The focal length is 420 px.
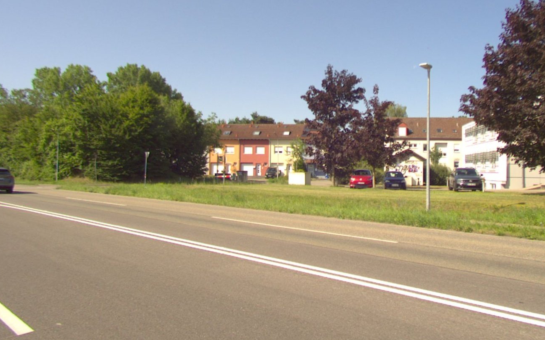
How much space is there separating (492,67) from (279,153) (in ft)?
178

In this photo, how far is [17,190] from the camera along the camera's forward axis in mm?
23158

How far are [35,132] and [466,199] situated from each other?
45693 mm

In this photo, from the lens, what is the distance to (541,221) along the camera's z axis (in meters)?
11.9

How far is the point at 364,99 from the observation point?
28375 millimetres

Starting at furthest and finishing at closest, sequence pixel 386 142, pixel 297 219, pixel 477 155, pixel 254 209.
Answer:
pixel 477 155 → pixel 386 142 → pixel 254 209 → pixel 297 219

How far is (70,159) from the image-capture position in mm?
44670

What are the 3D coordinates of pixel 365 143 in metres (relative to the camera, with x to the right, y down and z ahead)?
(6.63, -1.86, 29.21)

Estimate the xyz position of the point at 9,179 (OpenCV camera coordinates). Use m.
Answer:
(-13.34, 0.44, 22.92)

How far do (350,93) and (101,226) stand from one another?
26.8 metres

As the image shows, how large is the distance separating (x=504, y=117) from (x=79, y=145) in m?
36.7

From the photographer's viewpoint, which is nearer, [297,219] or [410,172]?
[297,219]

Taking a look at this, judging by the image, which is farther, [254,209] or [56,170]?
[56,170]

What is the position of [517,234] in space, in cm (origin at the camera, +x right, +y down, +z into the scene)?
(596, 154, 973)

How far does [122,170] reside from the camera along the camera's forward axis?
42548 millimetres

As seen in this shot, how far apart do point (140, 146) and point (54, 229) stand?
3337 centimetres

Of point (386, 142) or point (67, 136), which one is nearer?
point (386, 142)

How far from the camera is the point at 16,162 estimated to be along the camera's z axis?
5425cm

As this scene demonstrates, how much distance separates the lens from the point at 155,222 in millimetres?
11733

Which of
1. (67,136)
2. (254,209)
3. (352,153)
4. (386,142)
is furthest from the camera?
(67,136)

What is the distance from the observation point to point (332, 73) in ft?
112

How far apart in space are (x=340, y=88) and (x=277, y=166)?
1613 inches

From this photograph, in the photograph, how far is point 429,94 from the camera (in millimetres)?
14924
